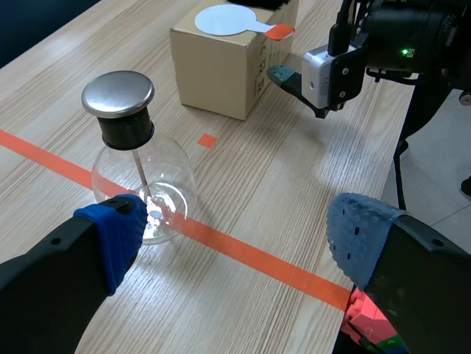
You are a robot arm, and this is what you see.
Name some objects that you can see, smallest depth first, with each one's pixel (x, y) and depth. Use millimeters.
1. red plastic block: [361, 311]; 245 mm
2. glass jar with lid: [140, 160]; 254 mm

